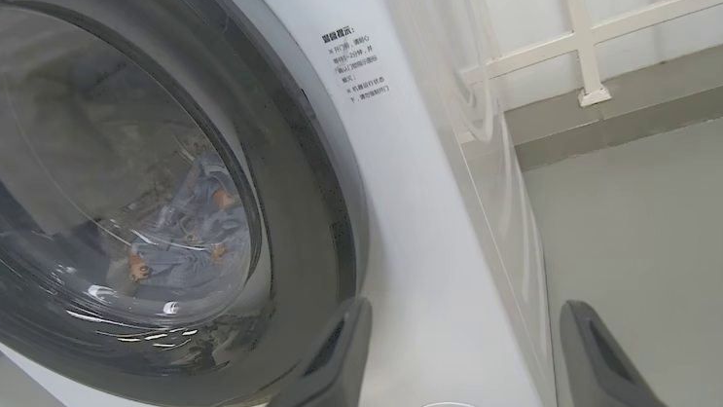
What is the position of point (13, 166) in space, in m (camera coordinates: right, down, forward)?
(-0.317, -0.033, 0.496)

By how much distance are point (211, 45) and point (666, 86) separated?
1002 mm

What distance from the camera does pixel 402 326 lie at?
16.58 inches

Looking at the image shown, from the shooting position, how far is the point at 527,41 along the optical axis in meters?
1.003

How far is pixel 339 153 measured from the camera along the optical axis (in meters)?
0.327

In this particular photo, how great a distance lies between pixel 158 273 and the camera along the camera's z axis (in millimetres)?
519

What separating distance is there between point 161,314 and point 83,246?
0.111 metres

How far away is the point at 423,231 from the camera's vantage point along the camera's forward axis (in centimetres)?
36.6

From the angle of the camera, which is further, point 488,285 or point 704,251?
point 704,251

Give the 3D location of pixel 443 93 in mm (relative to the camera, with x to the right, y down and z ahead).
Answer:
(63, -84, 363)

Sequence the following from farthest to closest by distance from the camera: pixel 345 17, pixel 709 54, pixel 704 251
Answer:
1. pixel 709 54
2. pixel 704 251
3. pixel 345 17

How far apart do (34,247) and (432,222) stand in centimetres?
39.7

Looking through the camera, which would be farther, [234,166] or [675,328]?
[675,328]

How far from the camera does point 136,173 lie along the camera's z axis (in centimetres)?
52.4

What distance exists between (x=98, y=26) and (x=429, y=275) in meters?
0.283

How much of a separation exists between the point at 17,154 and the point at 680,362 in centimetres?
71.3

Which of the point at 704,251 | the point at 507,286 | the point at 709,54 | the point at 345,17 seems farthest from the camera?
the point at 709,54

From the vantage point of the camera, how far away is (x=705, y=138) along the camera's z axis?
84.6cm

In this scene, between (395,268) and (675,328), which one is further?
(675,328)

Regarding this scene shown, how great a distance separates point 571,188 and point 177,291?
74.2cm

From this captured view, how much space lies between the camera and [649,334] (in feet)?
1.758

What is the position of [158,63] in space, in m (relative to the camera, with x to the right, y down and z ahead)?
(-0.125, -0.087, 0.329)

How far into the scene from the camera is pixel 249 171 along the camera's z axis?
34.5 centimetres
